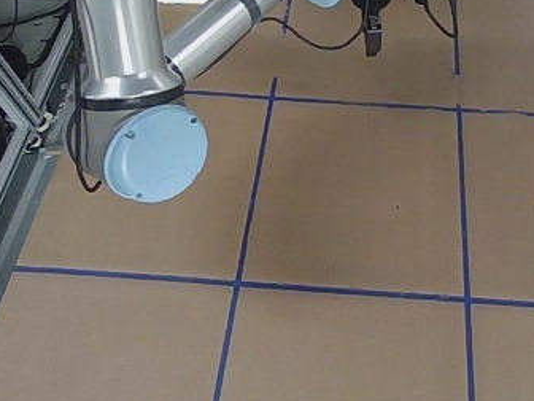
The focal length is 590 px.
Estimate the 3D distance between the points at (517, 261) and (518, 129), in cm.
29.0
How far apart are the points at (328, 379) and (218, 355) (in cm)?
18.3
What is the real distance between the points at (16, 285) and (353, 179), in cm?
62.4
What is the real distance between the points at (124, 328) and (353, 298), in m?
0.39
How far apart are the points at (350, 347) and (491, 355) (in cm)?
23.1
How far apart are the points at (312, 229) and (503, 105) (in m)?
0.48
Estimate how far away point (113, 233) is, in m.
1.08
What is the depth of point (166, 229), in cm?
108.2
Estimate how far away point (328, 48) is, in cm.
133.4
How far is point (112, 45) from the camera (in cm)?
63.3
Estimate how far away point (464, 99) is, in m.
1.26
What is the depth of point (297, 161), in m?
1.16
